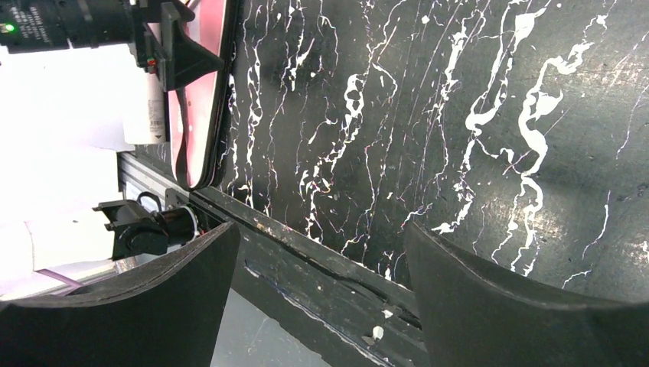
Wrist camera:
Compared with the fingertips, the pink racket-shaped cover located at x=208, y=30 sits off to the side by 16.4 centimeters to the left.
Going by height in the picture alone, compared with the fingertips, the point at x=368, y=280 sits lower.
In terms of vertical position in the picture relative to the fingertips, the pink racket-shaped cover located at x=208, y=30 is further up.
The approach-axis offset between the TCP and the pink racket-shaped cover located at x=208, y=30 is 38.7 centimeters.
